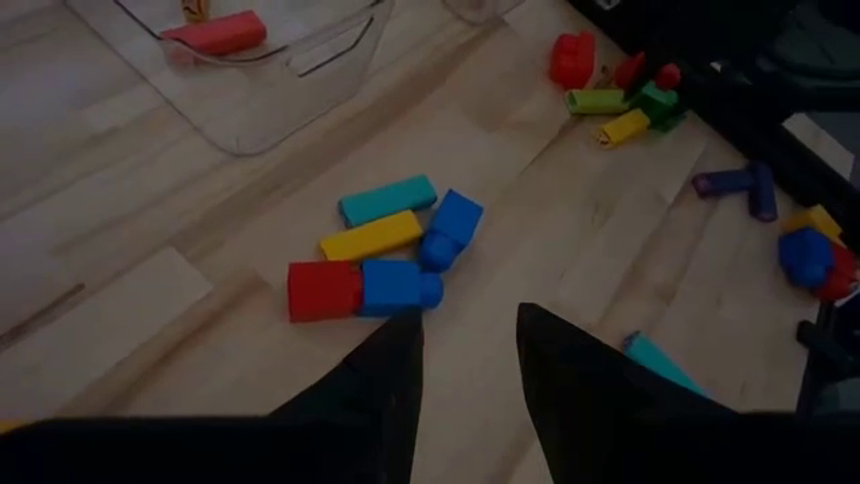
Q: Toward which side of the frame must the small yellow block located at x=813, y=217 be moved to get to the chunky green block located at x=410, y=194? Say left or right.
A: Left
Q: Measured from the camera's view, what's the offset of the red block located at x=324, y=283 from the chunky green block located at x=410, y=194 in left/right, up/down and forward/back? In m, please.
A: Left: 0.051 metres / down: 0.064 metres / back: 0.066 metres
Q: Okay, so there's the small yellow block located at x=813, y=217. Is the red block located at x=324, y=283 closer to the camera than that, or farther?
A: Closer
Q: With the gripper fingers opening to 0.067 metres, is the red block located at x=324, y=283 too wide to fit between them?
A: No
